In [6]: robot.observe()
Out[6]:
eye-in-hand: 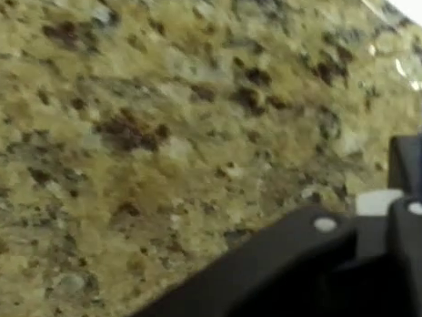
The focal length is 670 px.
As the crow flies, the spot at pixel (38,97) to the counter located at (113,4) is 4.7 cm.
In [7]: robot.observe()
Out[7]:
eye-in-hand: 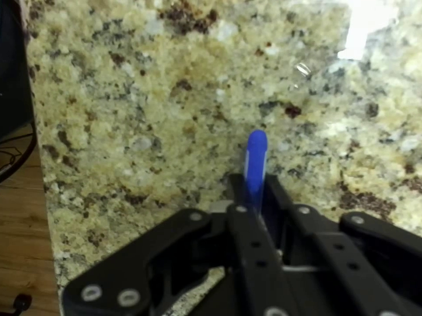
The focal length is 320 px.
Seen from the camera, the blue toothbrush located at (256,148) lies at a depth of 14.8 cm.
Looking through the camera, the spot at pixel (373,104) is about 15.6 cm away.
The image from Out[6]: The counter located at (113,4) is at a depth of 25.6 cm.
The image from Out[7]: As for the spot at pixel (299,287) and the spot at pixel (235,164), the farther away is the spot at pixel (235,164).
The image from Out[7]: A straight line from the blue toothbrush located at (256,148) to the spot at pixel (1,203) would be 133.0 cm long.
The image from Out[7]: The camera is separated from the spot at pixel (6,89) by 29.9 cm.
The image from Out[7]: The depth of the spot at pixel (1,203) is 118.8 cm.
